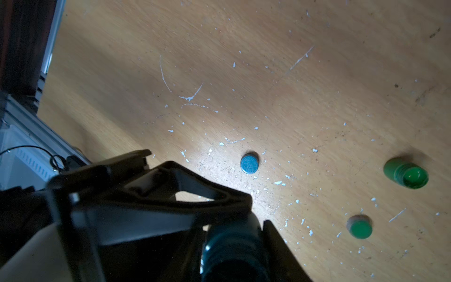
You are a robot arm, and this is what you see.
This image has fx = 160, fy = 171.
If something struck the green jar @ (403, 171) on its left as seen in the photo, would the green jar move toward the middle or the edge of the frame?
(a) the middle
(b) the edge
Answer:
(b) the edge
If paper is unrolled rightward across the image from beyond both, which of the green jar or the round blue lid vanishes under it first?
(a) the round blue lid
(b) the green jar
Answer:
(a) the round blue lid
